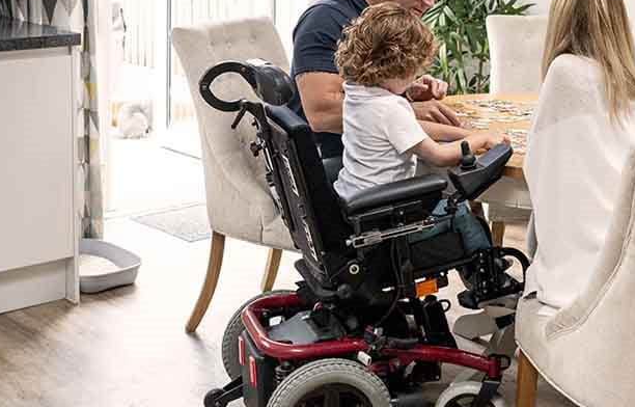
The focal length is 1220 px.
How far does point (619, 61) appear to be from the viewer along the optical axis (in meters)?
2.56

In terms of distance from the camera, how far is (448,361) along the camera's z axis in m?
2.96

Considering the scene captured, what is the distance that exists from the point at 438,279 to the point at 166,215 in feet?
7.80

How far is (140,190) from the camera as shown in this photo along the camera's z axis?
5466mm

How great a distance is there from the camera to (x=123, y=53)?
6.14 metres

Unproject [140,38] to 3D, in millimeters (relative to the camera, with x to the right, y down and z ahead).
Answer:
(-870, -812, 6079)

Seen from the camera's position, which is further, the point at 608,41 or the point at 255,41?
the point at 255,41

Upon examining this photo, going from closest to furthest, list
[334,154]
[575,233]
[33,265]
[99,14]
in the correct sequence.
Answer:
[575,233] → [334,154] → [33,265] → [99,14]

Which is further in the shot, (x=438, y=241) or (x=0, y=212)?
(x=0, y=212)

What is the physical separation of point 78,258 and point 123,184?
151 centimetres

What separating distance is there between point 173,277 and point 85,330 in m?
0.56

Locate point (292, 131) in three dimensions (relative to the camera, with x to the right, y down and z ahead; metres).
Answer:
(-0.05, -0.16, 2.65)

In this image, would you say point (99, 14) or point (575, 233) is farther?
point (99, 14)

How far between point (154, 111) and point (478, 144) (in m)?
3.60

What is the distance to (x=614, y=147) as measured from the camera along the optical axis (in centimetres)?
250

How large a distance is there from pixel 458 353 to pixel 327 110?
730 mm

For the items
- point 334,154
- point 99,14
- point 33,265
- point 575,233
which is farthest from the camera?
point 99,14

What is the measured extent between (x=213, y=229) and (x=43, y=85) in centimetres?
72

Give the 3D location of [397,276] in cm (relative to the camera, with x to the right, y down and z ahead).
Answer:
(19, 17, 285)

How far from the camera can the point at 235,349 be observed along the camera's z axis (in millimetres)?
3251

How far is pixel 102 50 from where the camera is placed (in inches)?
191

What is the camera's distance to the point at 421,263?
9.50ft

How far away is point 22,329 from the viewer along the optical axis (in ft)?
12.6
